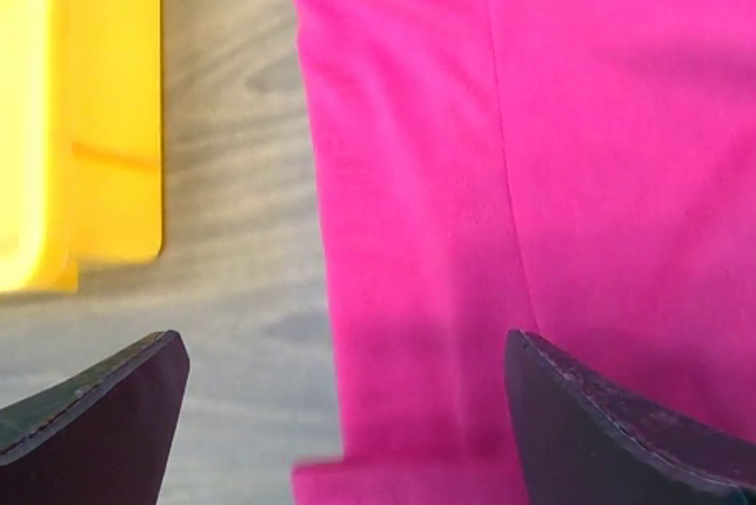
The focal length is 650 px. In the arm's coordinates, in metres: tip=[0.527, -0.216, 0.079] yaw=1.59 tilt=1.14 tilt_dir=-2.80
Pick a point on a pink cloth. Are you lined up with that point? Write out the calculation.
Pink cloth: at (603, 84)
Where the gripper would land if lowered straight down: (445, 348)
Offset right in the picture ≈ 0.050 m
Offset up in the picture ≈ 0.067 m
Picture right, in the arm's axes = (cos(yaw), sin(yaw)) = (cos(1.59), sin(1.59)) = (-0.019, 1.000)
Picture up, in the arm's axes = (-sin(yaw), cos(yaw)) = (-1.000, -0.019)
Move = offset right · picture right + offset up · picture up = 0.050 · (-0.019, 1.000) + 0.067 · (-1.000, -0.019) = (-0.068, 0.049) m
Goal = tip + move = (0.527, -0.216) + (-0.068, 0.049) = (0.459, -0.167) m
Length of the move = √((-0.068)² + 0.049²) = 0.084 m
Lined up (within 0.02 m)? 0.084 ≥ 0.02, so no
